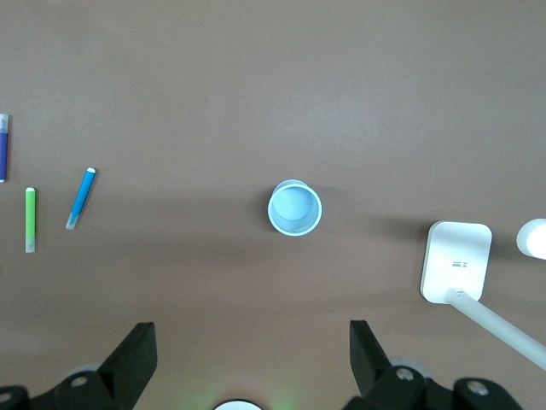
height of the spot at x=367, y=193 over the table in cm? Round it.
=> 0
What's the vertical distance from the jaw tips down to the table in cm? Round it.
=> 49
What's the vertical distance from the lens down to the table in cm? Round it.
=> 65
